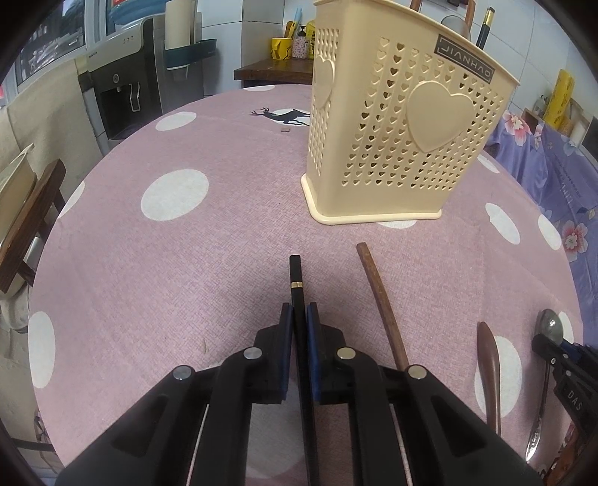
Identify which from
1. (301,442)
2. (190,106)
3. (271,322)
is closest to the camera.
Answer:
(301,442)

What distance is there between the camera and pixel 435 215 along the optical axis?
187 mm

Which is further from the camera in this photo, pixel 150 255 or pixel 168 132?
pixel 168 132

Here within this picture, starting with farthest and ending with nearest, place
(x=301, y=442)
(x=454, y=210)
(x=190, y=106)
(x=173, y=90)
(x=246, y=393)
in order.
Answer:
(x=173, y=90)
(x=190, y=106)
(x=454, y=210)
(x=301, y=442)
(x=246, y=393)

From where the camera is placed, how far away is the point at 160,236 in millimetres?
154

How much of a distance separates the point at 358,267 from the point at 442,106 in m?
0.120

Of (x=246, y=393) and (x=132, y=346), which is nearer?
(x=246, y=393)

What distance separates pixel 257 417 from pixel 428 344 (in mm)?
112

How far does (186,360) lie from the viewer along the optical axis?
10.7cm

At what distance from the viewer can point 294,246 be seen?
15.9 cm

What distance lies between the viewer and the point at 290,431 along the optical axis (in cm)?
9.1

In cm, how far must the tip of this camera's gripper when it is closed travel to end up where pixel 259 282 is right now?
3.1

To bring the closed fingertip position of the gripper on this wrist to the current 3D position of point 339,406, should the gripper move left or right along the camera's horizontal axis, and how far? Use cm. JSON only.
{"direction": "right", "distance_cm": 2.2}

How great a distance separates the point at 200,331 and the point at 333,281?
8.8 cm

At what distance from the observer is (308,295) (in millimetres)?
138

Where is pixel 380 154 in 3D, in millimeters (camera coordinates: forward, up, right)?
(127, 60, 50)

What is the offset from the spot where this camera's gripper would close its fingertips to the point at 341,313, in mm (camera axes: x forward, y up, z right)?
(2, -2, 25)

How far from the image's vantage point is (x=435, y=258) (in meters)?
0.163

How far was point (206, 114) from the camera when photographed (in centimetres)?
28.9

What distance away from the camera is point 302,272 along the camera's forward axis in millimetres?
147

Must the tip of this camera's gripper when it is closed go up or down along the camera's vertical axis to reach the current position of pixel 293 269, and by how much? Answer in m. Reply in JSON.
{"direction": "up", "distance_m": 0.024}

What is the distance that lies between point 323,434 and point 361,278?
0.331 feet

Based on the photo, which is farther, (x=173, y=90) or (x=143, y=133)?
(x=173, y=90)

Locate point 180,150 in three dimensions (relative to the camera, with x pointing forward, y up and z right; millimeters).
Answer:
(225, 119, -140)

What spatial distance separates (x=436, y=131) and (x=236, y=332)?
17.2 centimetres

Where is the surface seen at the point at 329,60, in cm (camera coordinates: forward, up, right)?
(8.9, 10.1, 1.6)

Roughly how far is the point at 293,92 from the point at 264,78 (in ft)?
1.002
